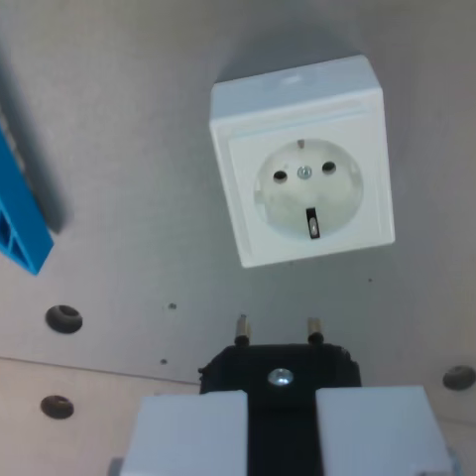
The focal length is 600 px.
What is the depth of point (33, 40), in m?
0.239
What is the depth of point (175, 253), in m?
0.287
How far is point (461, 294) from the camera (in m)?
0.302
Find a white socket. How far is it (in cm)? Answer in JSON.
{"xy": [298, 133], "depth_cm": 20.7}
